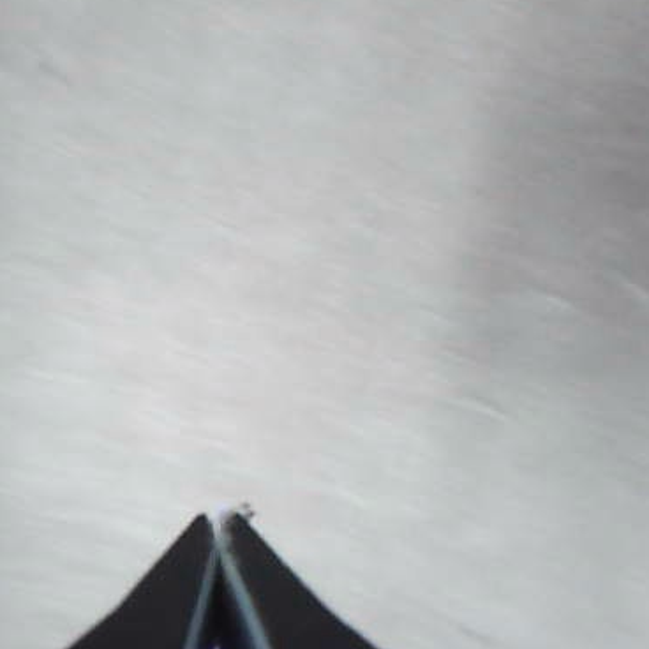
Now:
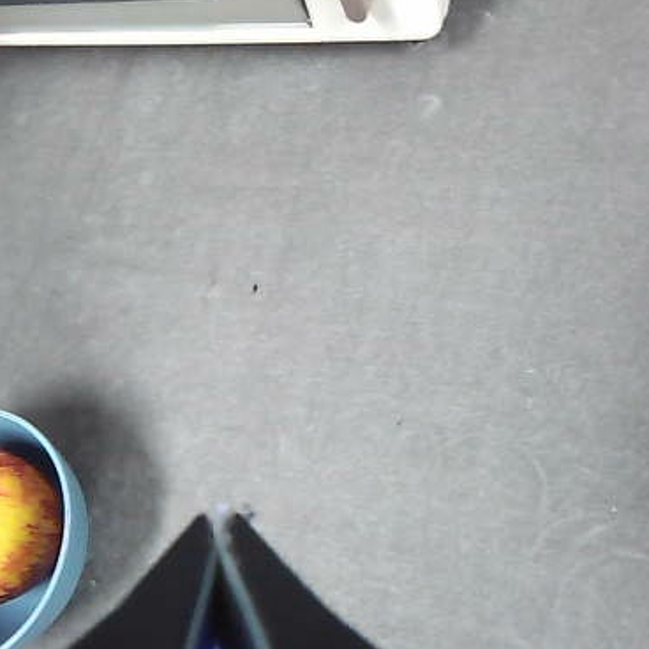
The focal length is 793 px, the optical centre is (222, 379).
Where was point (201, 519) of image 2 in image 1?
on the gripper
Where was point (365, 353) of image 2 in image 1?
[193, 169]
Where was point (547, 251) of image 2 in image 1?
[403, 51]
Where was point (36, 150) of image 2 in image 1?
out of view
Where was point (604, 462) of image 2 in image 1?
[444, 301]
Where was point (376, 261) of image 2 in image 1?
[206, 51]
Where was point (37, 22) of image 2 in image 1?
out of view
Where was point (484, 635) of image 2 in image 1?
[314, 484]
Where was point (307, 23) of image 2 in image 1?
out of view
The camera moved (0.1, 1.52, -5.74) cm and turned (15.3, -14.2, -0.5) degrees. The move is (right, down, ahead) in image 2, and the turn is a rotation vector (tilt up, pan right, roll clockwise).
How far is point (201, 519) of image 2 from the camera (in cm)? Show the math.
In image 1: it moves with the camera, so can't triangulate
Estimated depth ≈ 12.5 cm
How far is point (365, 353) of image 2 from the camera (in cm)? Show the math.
In image 1: (193, 169)
Lens distortion: small
Without the rotation = (193, 169) rotated by (-15.3, 14.2, 0.5) degrees = (392, 385)
Parallax in y = 385 - 353 = 32 px
Pixels from centre = 385 - 379 = 6 px
Depth = (focal length · move down - pixels from centre · move ahead) / parallax = (793 · 1.52 - 6 · (-5.74)) / 32 = (1205.36 - (-34.44)) / 32 = 1239.8 / 32 = 38.7 cm
